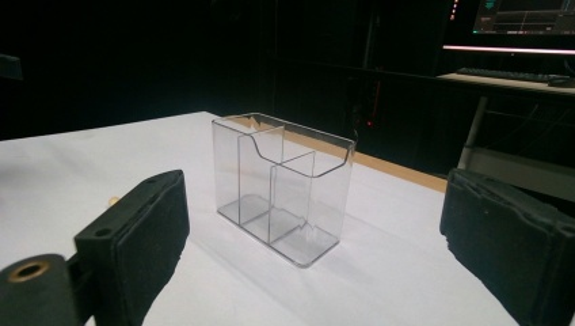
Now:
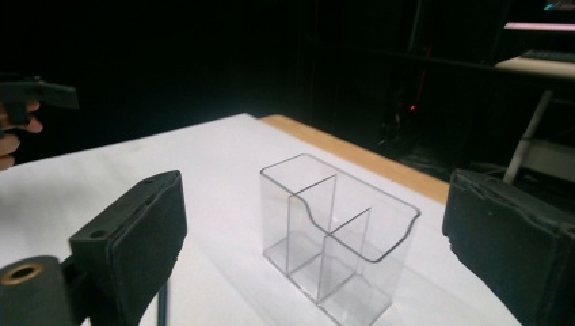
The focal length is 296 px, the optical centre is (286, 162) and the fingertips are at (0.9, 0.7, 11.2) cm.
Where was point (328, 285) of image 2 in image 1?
[279, 231]
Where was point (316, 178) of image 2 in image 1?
[266, 127]
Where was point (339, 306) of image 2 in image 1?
[289, 246]
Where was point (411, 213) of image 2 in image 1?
[349, 145]
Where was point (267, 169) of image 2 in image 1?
[219, 119]
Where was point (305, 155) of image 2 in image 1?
[256, 115]
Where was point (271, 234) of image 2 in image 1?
[225, 196]
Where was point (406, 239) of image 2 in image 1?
[344, 165]
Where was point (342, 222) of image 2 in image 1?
[289, 157]
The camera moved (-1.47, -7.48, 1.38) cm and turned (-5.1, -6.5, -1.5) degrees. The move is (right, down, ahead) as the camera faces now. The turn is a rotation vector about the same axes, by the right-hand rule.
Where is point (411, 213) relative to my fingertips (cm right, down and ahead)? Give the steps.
In image 1: (349, 145)
Lens distortion: small
Corrected for the turn = (349, 145) rotated by (5.1, 6.5, 1.5) degrees = (387, 120)
Disparity in y = 120 - 213 = -93 px
Pixels from centre = 120 - 162 = -42 px
Depth = (focal length · move down - pixels from centre · move ahead) / disparity = (296 · (-7.48) - (-42) · 1.38) / (-93) = (-2214.08 - (-57.96)) / (-93) = -2156.12 / (-93) = 23.2 cm
Right of the camera = (x - centre x) · depth / focal length = (411 - 286) · 23.2 / 296 = 9.8 cm
Down from the camera = (y - centre y) · depth / focal length = (213 - 162) · 23.2 / 296 = 4.0 cm
Offset = (right, down, depth) - fingertips = (9.8, 4.0, 23.2) - (0.9, 0.7, 11.2) = (8.9, 3.3, 12.0) cm
Between the fingers? no
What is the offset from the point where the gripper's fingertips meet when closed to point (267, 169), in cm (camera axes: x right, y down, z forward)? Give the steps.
In image 1: (219, 119)
Lens distortion: small
Corrected for the turn = (219, 119) rotated by (5.1, 6.5, 1.5) degrees = (254, 91)
Disparity in y = 91 - 169 = -78 px
Pixels from centre = 91 - 162 = -71 px
Depth = (focal length · move down - pixels from centre · move ahead) / disparity = (296 · (-7.48) - (-71) · 1.38) / (-78) = (-2214.08 - (-97.98)) / (-78) = -2116.1 / (-78) = 27.1 cm
Right of the camera = (x - centre x) · depth / focal length = (267 - 286) · 27.1 / 296 = -1.7 cm
Down from the camera = (y - centre y) · depth / focal length = (169 - 162) · 27.1 / 296 = 0.6 cm
Offset = (right, down, depth) - fingertips = (-1.7, 0.6, 27.1) - (0.9, 0.7, 11.2) = (-2.6, -0.1, 15.9) cm
Between the fingers? no
